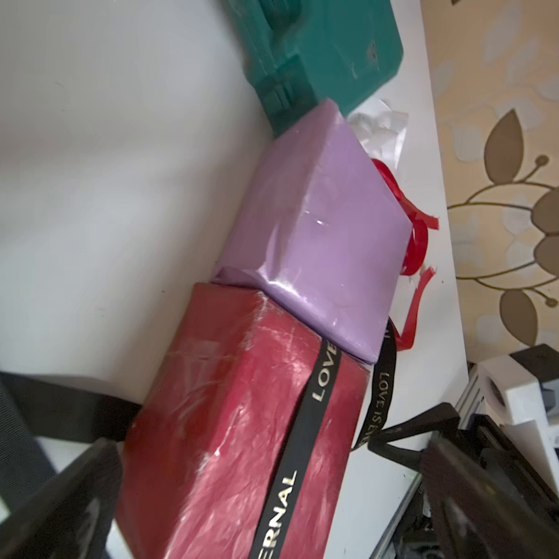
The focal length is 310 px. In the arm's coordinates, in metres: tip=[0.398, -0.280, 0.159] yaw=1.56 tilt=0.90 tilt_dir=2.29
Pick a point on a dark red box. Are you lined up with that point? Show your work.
Dark red box: at (206, 435)
Spot straight below the gripper: (122, 380)
Error right in the image ≈ 0.016 m
Error up in the image ≈ -0.016 m
Image right, in the arm's axes = (cos(yaw), sin(yaw)) = (cos(1.56), sin(1.56)) = (0.011, 1.000)
Image up, in the arm's axes = (-sin(yaw), cos(yaw)) = (-1.000, 0.011)
Move = error right * image right + error up * image up = 0.016 * (0.011, 1.000) + (-0.016) * (-1.000, 0.011) = (0.016, 0.016) m
New position = tip + move = (0.398, -0.280) + (0.016, 0.016) = (0.414, -0.264) m
Length of the move = sqrt(0.016^2 + 0.016^2) = 0.023 m
Lined up (within 0.02 m)? 0.023 >= 0.02, so no
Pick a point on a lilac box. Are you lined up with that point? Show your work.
Lilac box: at (318, 239)
Spot straight below the gripper: (122, 380)
Error right in the image ≈ 0.091 m
Error up in the image ≈ 0.083 m
Image right, in the arm's axes = (cos(yaw), sin(yaw)) = (cos(1.56), sin(1.56)) = (0.011, 1.000)
Image up, in the arm's axes = (-sin(yaw), cos(yaw)) = (-1.000, 0.011)
Move = error right * image right + error up * image up = 0.091 * (0.011, 1.000) + 0.083 * (-1.000, 0.011) = (-0.082, 0.092) m
New position = tip + move = (0.398, -0.280) + (-0.082, 0.092) = (0.316, -0.188) m
Length of the move = sqrt((-0.082)^2 + 0.092^2) = 0.123 m
Lined up (within 0.02 m)? 0.123 >= 0.02, so no
